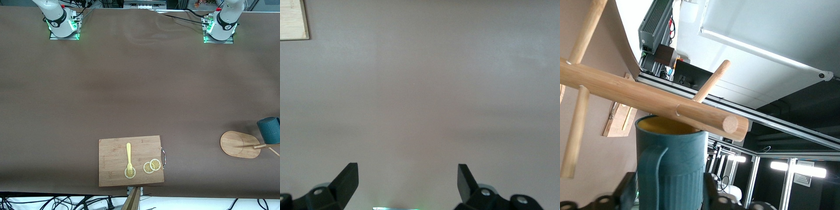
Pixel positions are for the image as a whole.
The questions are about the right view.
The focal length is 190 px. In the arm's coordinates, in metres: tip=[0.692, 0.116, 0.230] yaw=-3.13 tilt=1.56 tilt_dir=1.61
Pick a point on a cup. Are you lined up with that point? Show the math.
Cup: pixel (670, 173)
Where the gripper would land if lowered vertically: (669, 181)
Error right in the image ~ 0.010 m
Error up in the image ~ 0.010 m
Image right, in the arm's axes = (cos(yaw), sin(yaw)) = (cos(-3.13), sin(-3.13)) = (-1.000, -0.012)
Image up, in the arm's axes = (-sin(yaw), cos(yaw)) = (0.012, -1.000)
Move = error right * image right + error up * image up = 0.010 * (-1.000, -0.012) + 0.010 * (0.012, -1.000) = (-0.010, -0.010) m
Target = tip + move = (0.692, 0.116) + (-0.010, -0.010) = (0.682, 0.106) m
Length of the move = sqrt((-0.010)**2 + (-0.010)**2) = 0.014 m
Lined up (within 0.02 m)? 0.014 < 0.02, so yes
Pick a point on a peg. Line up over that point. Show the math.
Peg: pixel (709, 81)
Where the gripper would land if lowered vertically: (669, 181)
Error right in the image ~ 0.096 m
Error up in the image ~ -0.053 m (as if seen from straight overhead; perspective puts the point's pixel above the landing spot)
Image right, in the arm's axes = (cos(yaw), sin(yaw)) = (cos(-3.13), sin(-3.13)) = (-1.000, -0.012)
Image up, in the arm's axes = (-sin(yaw), cos(yaw)) = (0.012, -1.000)
Move = error right * image right + error up * image up = 0.096 * (-1.000, -0.012) + (-0.053) * (0.012, -1.000) = (-0.097, 0.052) m
Target = tip + move = (0.692, 0.116) + (-0.097, 0.052) = (0.595, 0.168) m
Length of the move = sqrt((-0.097)**2 + 0.052**2) = 0.110 m
Lined up before the move (within 0.02 m)? 0.110 >= 0.02, so no
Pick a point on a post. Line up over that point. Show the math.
Post: pixel (630, 94)
Where the gripper would land if lowered vertically: (669, 181)
Error right in the image ~ 0.060 m (as if seen from straight overhead; perspective puts the point's pixel left of the landing spot)
Error up in the image ~ -0.016 m (as if seen from straight overhead; perspective puts the point's pixel above the landing spot)
Image right, in the arm's axes = (cos(yaw), sin(yaw)) = (cos(-3.13), sin(-3.13)) = (-1.000, -0.012)
Image up, in the arm's axes = (-sin(yaw), cos(yaw)) = (0.012, -1.000)
Move = error right * image right + error up * image up = 0.060 * (-1.000, -0.012) + (-0.016) * (0.012, -1.000) = (-0.060, 0.015) m
Target = tip + move = (0.692, 0.116) + (-0.060, 0.015) = (0.632, 0.131) m
Length of the move = sqrt((-0.060)**2 + 0.015**2) = 0.062 m
Lined up before the move (within 0.02 m)? 0.062 >= 0.02, so no
